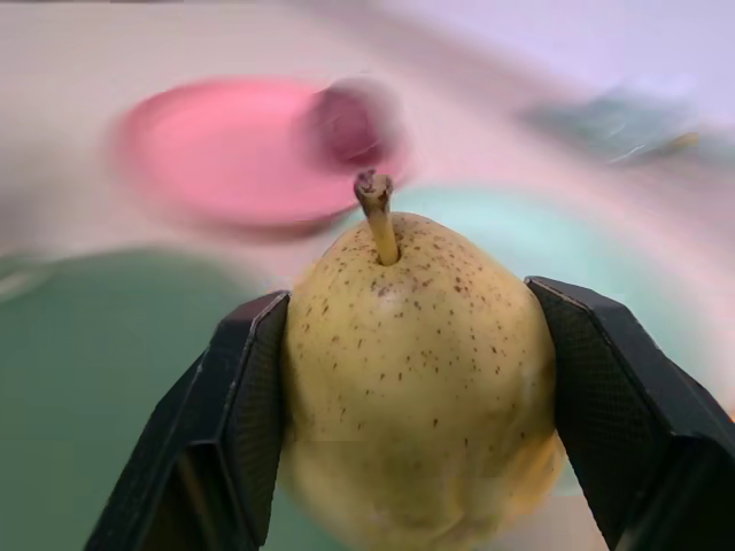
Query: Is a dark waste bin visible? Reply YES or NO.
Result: NO
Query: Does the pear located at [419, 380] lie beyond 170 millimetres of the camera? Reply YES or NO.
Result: NO
